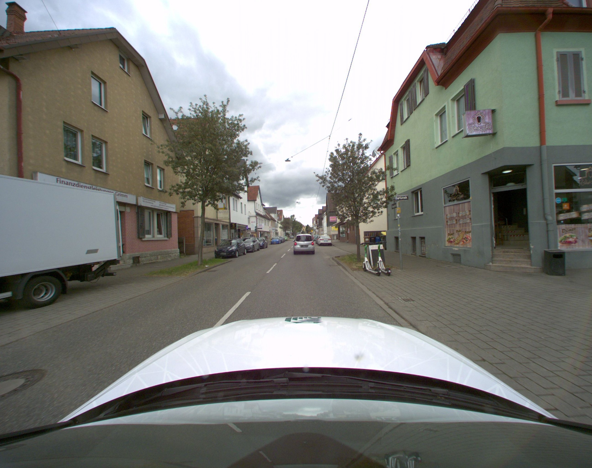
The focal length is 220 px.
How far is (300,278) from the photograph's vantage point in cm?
770

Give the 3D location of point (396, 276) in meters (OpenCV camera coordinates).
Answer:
(3.29, 1.48, 7.55)

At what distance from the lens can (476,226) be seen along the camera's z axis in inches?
325

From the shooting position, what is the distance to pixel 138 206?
12.4 m

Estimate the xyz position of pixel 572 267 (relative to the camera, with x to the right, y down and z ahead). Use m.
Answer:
(8.51, 1.08, 6.94)

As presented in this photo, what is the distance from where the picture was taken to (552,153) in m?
7.09

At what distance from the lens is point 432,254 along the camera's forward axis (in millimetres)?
11070

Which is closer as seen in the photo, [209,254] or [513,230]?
[513,230]

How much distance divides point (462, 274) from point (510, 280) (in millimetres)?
1201

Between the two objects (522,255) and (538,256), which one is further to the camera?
(522,255)

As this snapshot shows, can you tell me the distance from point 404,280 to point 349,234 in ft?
84.1

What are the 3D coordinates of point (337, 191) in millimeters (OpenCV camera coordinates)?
(1906, -2097, 11415)

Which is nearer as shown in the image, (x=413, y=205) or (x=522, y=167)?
(x=522, y=167)

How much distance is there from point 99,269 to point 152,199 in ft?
25.6

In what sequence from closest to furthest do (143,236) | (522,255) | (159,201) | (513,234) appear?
1. (522,255)
2. (513,234)
3. (143,236)
4. (159,201)

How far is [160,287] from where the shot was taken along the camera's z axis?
23.7ft

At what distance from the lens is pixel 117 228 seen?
24.2ft

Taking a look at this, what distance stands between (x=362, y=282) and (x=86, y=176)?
12.2 m

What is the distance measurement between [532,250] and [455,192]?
176 inches

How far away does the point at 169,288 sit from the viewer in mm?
7133

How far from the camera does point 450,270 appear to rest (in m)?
8.05

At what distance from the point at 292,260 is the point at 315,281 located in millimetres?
6136

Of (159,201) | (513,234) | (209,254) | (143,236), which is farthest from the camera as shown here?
(209,254)
